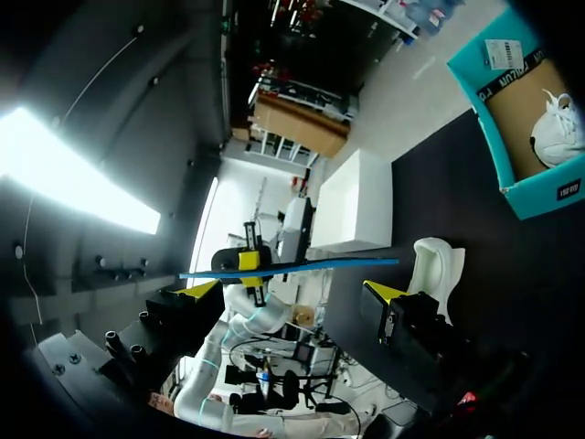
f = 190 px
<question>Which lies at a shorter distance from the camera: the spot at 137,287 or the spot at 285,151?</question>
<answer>The spot at 137,287</answer>
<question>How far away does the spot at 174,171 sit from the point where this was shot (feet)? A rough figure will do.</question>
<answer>13ft</answer>
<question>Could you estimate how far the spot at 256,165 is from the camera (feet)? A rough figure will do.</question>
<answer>17ft</answer>
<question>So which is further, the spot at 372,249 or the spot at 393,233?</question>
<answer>The spot at 372,249</answer>
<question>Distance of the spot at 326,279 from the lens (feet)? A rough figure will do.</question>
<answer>9ft</answer>
